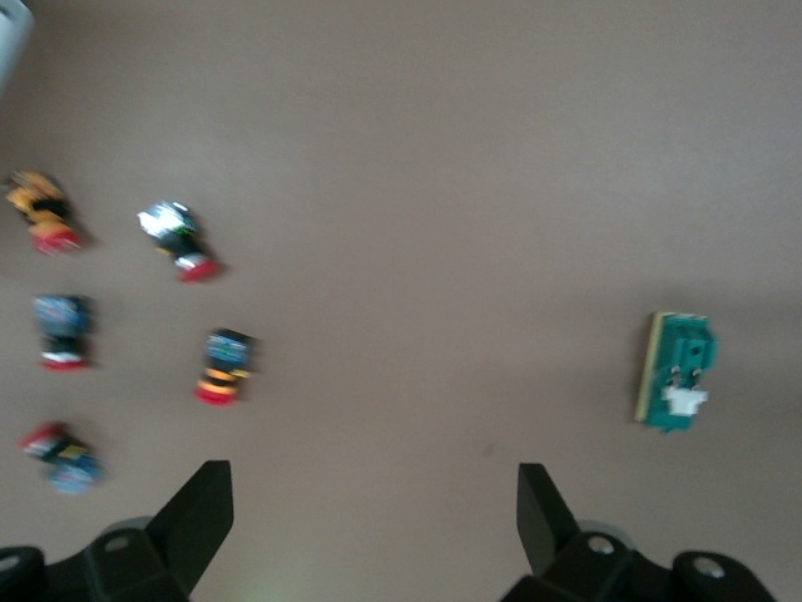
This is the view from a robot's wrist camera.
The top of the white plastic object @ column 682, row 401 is 44 millimeters above the work surface.
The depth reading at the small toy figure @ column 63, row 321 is 495 millimeters.
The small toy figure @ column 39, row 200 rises 34 millimeters from the work surface.
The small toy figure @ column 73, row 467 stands 26 millimeters high.
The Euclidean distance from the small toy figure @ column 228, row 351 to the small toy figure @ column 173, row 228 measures 134 millimeters.
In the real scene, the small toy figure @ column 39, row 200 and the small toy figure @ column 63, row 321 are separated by 123 millimeters, point to point.
